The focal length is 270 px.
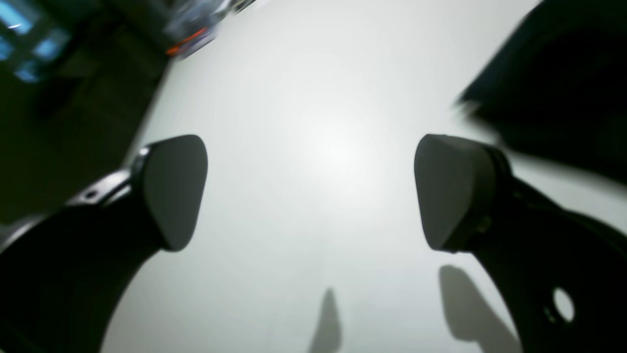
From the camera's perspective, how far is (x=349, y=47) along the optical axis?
358mm

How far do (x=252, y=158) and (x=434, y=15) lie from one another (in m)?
0.278

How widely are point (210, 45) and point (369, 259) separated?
26.96 inches

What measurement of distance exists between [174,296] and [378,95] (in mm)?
328

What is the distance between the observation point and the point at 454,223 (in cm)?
6.9

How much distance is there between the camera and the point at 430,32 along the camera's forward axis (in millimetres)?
290

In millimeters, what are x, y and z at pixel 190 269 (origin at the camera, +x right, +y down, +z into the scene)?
(-154, 110, 319)

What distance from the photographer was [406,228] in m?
0.206

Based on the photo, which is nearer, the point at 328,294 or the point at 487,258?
the point at 487,258

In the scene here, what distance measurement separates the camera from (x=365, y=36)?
35.1 cm

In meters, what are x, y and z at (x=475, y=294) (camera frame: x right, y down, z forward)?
(0.097, 0.072, 0.164)

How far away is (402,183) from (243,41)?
51.7cm

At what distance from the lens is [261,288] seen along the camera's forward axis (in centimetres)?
25.3

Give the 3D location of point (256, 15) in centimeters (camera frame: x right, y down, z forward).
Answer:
(-14.3, -37.4, 60.9)

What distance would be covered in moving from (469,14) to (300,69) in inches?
8.88

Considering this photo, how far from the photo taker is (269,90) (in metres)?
0.422

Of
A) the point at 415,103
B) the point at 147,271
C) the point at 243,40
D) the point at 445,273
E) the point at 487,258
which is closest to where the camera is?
the point at 487,258

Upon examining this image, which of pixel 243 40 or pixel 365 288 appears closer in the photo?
pixel 365 288

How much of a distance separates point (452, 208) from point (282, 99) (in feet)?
1.159

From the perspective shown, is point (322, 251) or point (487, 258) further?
point (322, 251)

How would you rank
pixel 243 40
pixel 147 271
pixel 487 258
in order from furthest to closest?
pixel 243 40
pixel 147 271
pixel 487 258

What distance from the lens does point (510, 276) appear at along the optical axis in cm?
6.4

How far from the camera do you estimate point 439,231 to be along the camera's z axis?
77 millimetres
